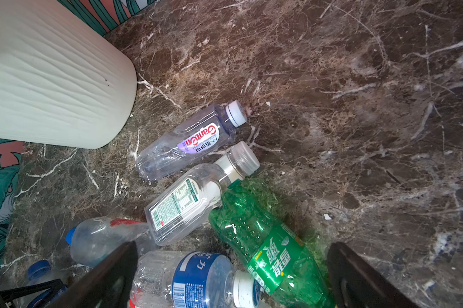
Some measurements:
What lateral offset do the fingertips have to make up to be aligned with the green plastic bottle at x=268, y=241 in centimeters? Round it. Write numbers in words.
Four centimetres right.

The green plastic bottle at x=268, y=241: how far in front of the fingers, along the direction the hand points in centimeters? Round it. Write numbers in words.
Seven centimetres.

